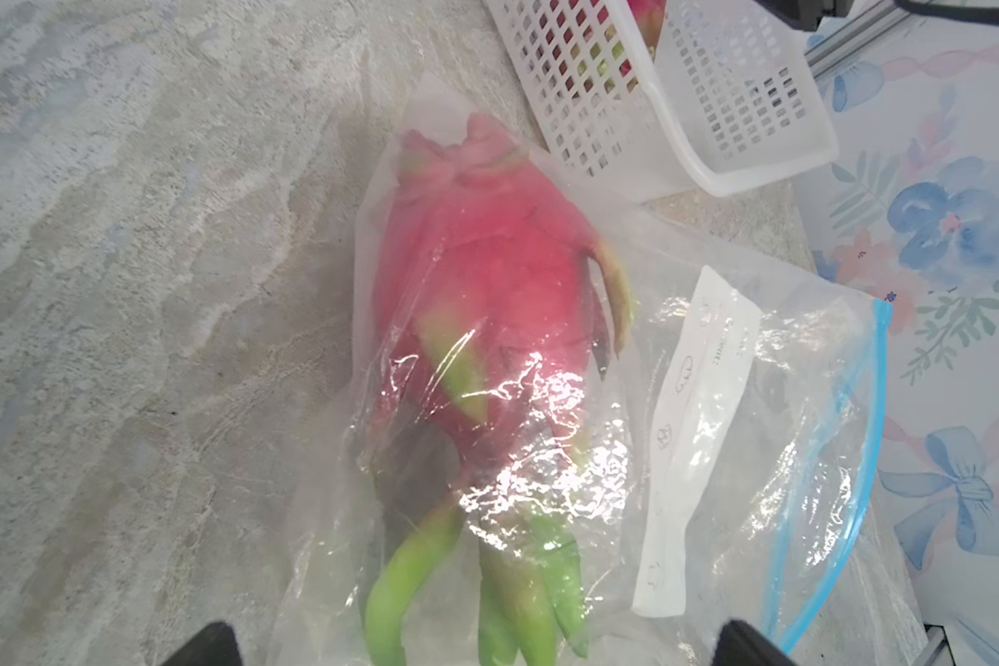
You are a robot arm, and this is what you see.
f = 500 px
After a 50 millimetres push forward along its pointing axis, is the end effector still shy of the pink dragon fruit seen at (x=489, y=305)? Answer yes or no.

Yes

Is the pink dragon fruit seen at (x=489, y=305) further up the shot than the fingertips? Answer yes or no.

Yes

